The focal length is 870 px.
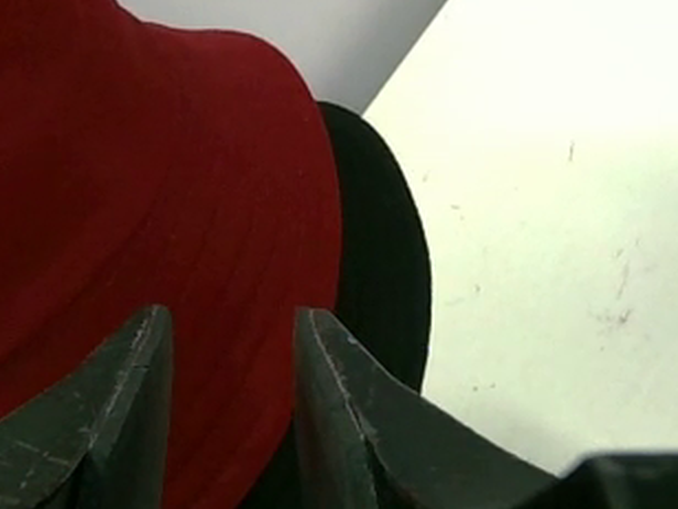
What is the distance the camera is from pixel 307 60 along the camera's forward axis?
0.733 meters

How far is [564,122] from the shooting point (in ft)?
2.039

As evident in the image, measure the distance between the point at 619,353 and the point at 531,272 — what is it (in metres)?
0.081

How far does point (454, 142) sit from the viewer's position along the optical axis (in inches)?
26.16

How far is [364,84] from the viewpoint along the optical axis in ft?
2.582

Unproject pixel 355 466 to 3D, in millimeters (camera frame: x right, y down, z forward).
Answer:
(1, 20, 83)

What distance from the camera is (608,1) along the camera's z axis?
65.7 cm

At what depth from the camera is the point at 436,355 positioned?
576mm

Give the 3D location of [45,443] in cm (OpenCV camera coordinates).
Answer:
(-2.9, 1.9, 8.4)

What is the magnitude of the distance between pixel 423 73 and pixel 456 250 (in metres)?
0.183

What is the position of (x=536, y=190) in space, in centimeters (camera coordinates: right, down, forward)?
(13.1, -4.4, 60.3)

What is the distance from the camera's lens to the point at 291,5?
0.702 metres

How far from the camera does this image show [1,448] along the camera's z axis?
8.2 cm

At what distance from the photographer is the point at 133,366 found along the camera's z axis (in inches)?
4.32

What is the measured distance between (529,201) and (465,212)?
0.045 metres
